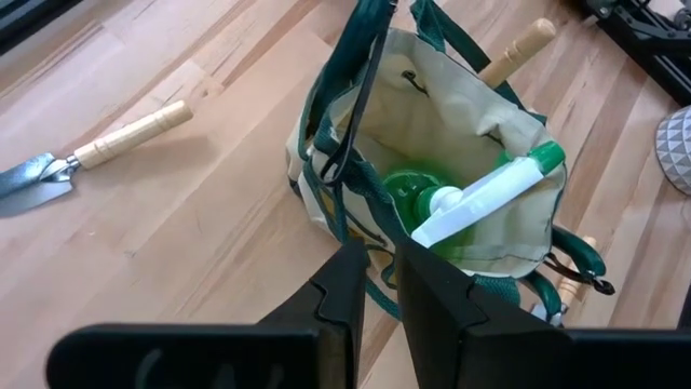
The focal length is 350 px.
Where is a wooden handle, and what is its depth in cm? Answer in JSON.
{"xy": [121, 141], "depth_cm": 27.7}
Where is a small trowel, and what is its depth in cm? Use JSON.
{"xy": [35, 183], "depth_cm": 26.3}
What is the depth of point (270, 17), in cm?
35.6
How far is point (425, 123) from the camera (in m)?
0.286
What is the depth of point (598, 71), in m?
0.491
